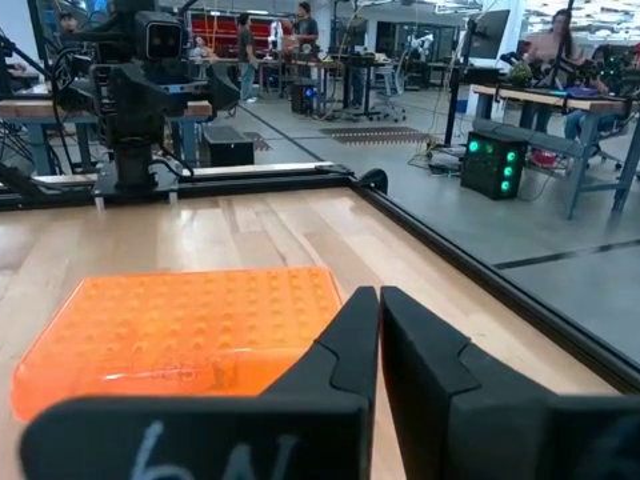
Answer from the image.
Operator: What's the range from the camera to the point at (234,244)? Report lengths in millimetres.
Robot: 566 mm.
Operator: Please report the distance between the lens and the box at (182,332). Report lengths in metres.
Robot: 0.283 m.
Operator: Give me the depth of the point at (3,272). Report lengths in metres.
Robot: 0.485 m.
